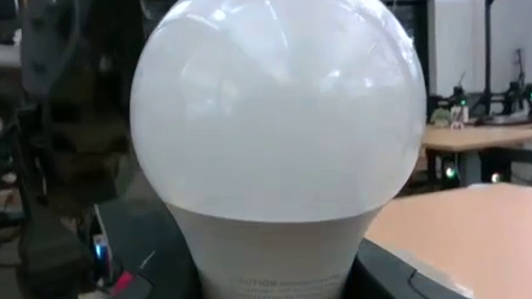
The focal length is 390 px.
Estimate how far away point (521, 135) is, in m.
2.22
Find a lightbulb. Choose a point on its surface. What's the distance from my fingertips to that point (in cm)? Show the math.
Where the fingertips would meet: pixel (279, 240), depth ≈ 10.9 cm
Lightbulb: pixel (276, 153), depth ≈ 6.0 cm
Forward = object depth − fingertip depth = 6.0 − 10.9 = -4.9 cm
Right of the fingertips ≈ -0.5 cm
Down from the fingertips ≈ -2.2 cm
Total distance = √(forward² + right² + down²) = √((-4.9)² + (-0.5)² + (-2.2)²) = 5.4 cm
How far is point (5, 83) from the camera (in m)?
0.20
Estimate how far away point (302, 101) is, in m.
0.06
